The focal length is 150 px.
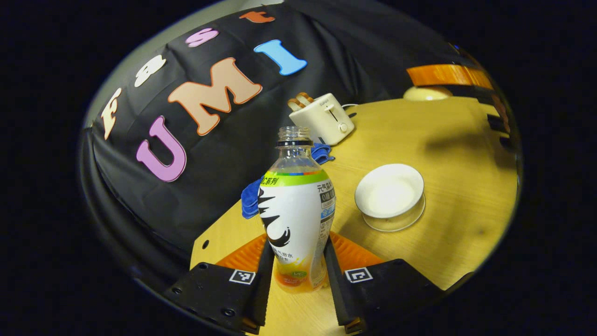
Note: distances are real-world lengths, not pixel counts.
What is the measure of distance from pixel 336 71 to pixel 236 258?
86.4 cm

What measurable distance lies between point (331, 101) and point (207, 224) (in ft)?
2.57

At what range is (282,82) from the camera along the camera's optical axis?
0.58m

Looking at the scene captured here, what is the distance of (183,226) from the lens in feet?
1.75

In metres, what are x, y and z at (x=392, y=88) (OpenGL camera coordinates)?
(0.526, 0.517, -0.584)

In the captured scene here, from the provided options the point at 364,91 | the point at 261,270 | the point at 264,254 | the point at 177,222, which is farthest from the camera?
the point at 364,91

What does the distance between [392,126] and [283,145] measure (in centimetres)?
37.2

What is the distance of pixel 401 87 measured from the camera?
22.42 inches

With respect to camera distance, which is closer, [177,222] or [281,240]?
[281,240]

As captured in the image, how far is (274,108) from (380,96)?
1.940 ft

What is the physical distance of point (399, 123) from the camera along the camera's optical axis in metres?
0.32

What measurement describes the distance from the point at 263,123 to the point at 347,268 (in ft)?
2.12

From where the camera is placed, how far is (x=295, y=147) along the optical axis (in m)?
0.10

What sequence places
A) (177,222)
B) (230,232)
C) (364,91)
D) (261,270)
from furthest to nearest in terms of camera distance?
(364,91) → (177,222) → (230,232) → (261,270)

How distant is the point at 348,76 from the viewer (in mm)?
599

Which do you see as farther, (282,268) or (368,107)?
(368,107)

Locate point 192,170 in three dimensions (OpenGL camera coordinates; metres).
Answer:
(-0.467, 0.002, -0.546)

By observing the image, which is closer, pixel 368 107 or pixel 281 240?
pixel 281 240

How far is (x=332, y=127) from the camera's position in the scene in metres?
0.41

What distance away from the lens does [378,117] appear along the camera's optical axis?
42.6 cm

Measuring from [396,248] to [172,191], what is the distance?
2.607ft

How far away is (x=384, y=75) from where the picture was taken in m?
0.55

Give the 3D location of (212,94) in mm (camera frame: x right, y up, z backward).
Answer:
(-367, 377, -487)
